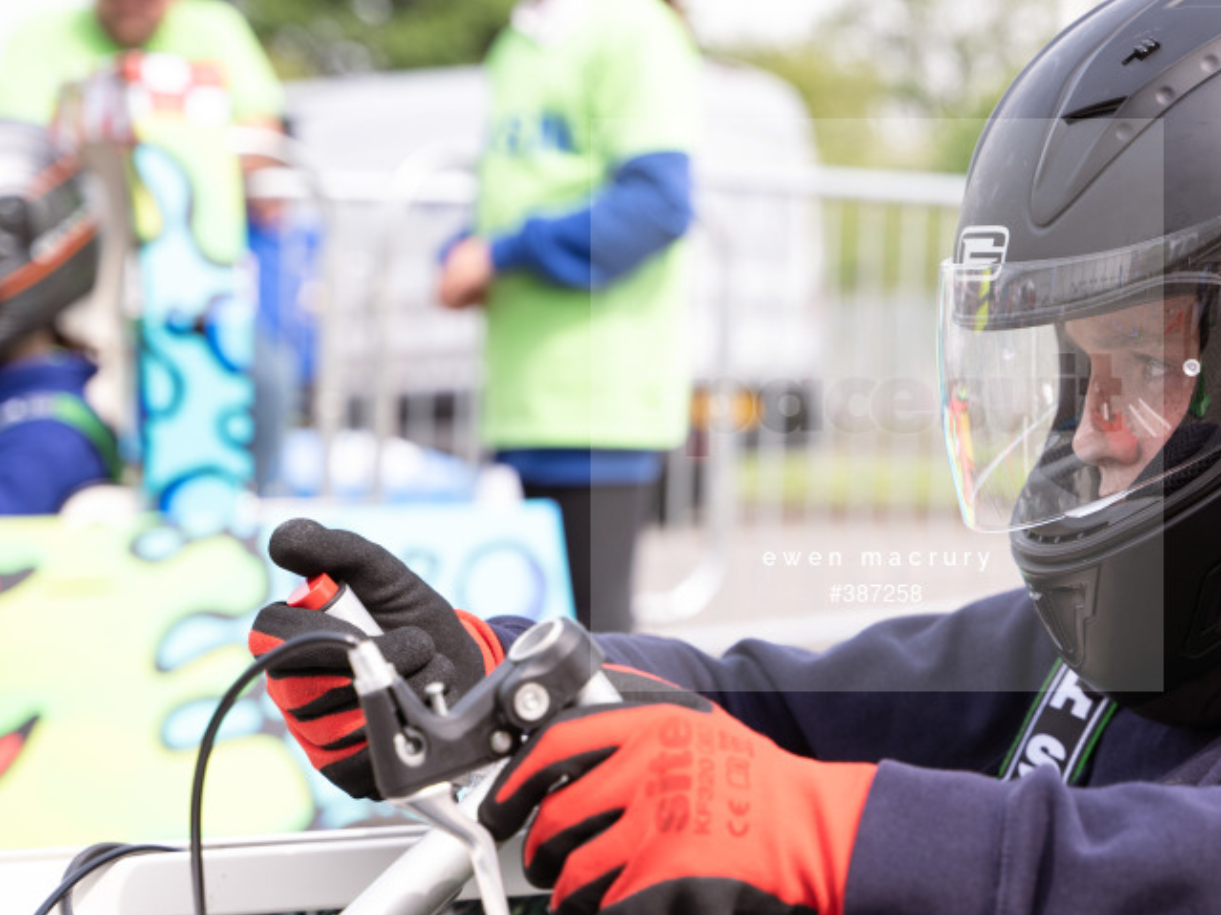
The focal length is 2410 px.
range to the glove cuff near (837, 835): 0.92m
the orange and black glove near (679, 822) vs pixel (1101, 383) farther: Pixel (1101, 383)
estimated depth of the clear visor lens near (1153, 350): 1.11m
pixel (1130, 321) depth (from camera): 1.12m
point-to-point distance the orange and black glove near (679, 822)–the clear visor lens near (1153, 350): 0.33m
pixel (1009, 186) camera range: 1.15m
